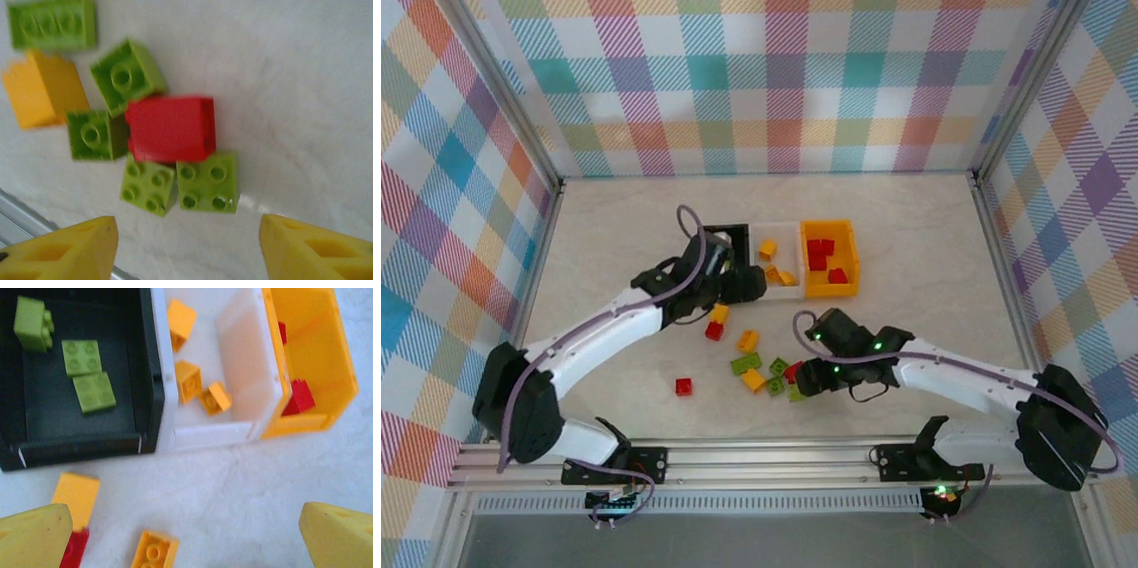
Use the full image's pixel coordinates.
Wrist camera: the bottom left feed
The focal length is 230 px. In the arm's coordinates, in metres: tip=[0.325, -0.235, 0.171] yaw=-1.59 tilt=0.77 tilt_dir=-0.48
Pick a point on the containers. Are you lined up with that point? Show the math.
Containers: pixel (210, 434)
Going straight down, the gripper lands at: (124, 494)
Error right in the image ≈ 0.074 m
Error up in the image ≈ 0.058 m
Image right, in the arm's axes = (cos(yaw), sin(yaw)) = (cos(-1.59), sin(-1.59)) = (-0.019, -1.000)
Image up, in the arm's axes = (-sin(yaw), cos(yaw)) = (1.000, -0.019)
Move = error right × image right + error up × image up = 0.074 × (-0.019, -1.000) + 0.058 × (1.000, -0.019) = (0.057, -0.075) m
Goal = tip + move = (0.325, -0.235) + (0.057, -0.075) = (0.382, -0.310) m
Length of the move = √(0.057² + (-0.075)²) = 0.094 m
Lined up (within 0.02 m)? 0.094 ≥ 0.02, so no
